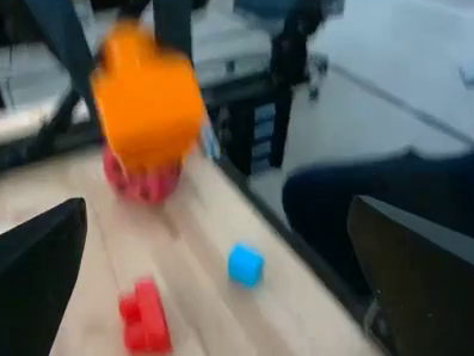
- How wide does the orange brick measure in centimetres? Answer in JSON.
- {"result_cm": 3.2}
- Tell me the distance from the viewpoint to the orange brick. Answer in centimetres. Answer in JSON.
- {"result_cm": 11.5}
